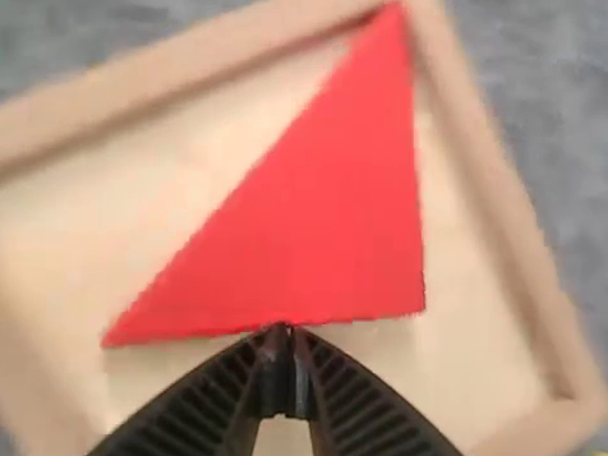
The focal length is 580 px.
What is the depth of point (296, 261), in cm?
13.0
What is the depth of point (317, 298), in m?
0.13
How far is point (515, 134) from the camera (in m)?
0.15
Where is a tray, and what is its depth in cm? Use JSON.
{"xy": [160, 65], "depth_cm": 12.4}
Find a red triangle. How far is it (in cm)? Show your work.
Pixel: (312, 231)
Opposite edges: (249, 172), (415, 312)
Apparent span = √((415 - 249)² + (312 - 172)²) = 217 px
Actual span ≈ 5.0 cm
Distance = focal length · actual span / apparent span = 580 · 5.0 / 217 = 13.4 cm
